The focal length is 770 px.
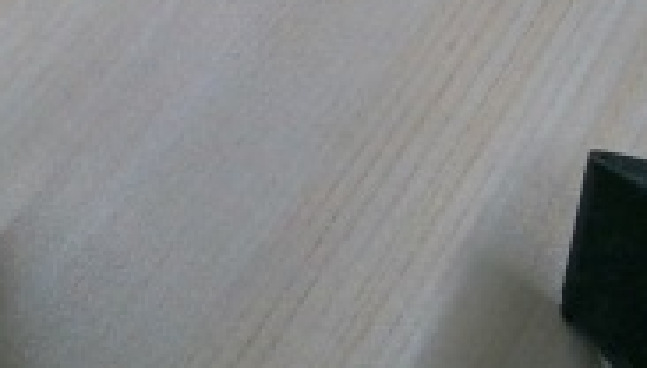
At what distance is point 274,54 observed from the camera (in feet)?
0.397

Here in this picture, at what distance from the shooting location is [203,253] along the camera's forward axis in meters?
0.106

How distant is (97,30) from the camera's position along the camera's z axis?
4.66 inches

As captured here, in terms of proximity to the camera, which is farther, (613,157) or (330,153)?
(330,153)

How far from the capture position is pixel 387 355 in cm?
10.4

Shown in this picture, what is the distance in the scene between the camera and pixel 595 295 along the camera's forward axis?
93 mm

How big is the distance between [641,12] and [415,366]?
0.072 meters

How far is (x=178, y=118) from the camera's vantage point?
11.4 centimetres

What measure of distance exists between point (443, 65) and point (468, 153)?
0.61 inches

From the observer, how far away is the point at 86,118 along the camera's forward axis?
11.2 centimetres

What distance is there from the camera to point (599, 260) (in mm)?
92

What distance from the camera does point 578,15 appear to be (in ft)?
0.434

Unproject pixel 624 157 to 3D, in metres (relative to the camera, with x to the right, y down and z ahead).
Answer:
(0.033, -0.003, 0.093)

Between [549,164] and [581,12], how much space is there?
30mm

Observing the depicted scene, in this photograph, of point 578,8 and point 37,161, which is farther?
point 578,8

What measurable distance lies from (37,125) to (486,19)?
7.4cm

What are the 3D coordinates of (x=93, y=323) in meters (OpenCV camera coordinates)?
(-0.031, 0.019, 0.099)

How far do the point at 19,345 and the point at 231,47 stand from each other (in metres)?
0.055

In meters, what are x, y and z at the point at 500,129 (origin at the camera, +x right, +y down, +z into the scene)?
(0.026, -0.008, 0.121)

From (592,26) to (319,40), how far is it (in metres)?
0.045

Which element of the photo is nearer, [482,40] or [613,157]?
[613,157]
